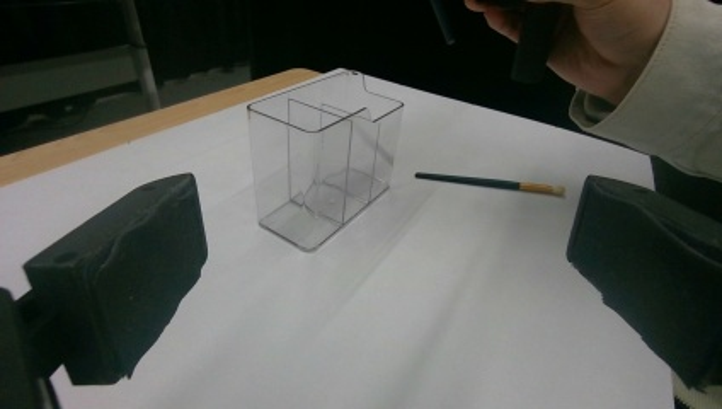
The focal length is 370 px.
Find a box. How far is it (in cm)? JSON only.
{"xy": [346, 120], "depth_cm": 25.0}
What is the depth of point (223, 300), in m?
0.242
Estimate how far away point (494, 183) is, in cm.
39.1
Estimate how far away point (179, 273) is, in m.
0.073
